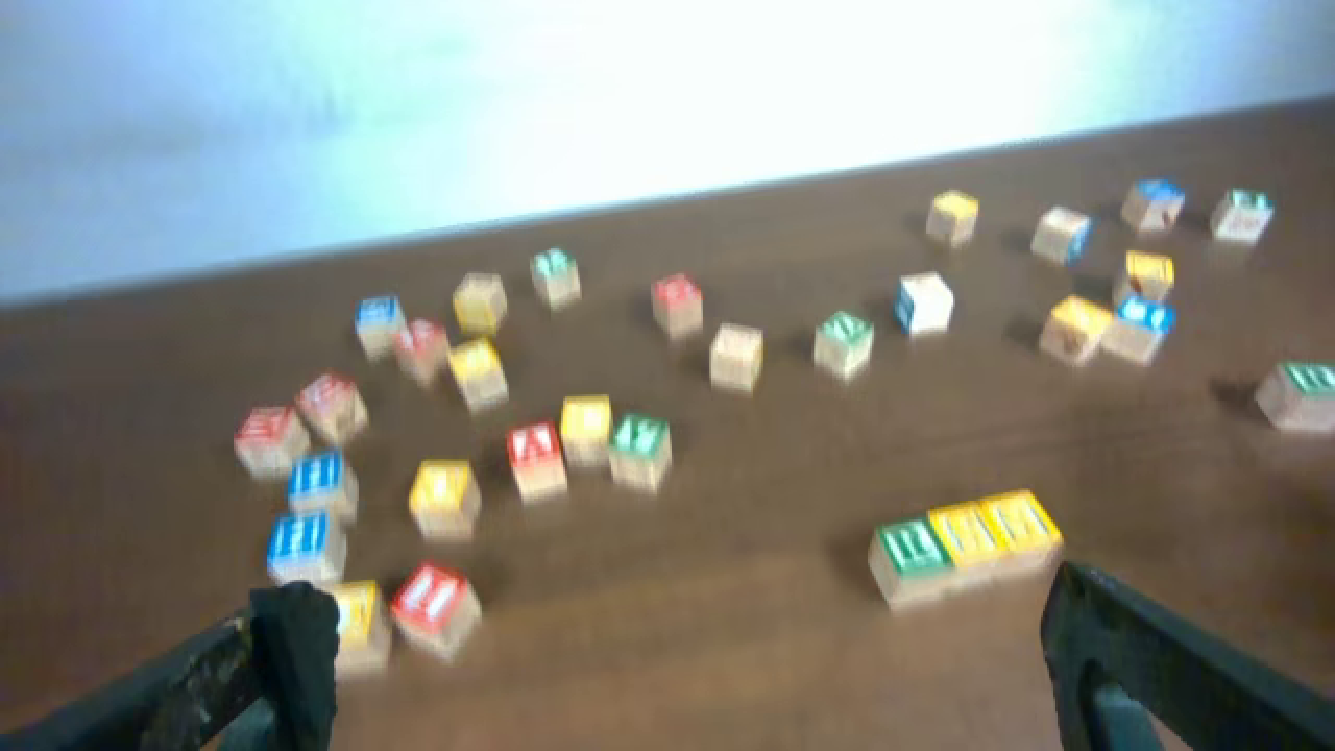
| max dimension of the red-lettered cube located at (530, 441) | 5 cm. |
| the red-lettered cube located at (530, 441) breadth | 3 cm. |
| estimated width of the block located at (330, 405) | 4 cm. |
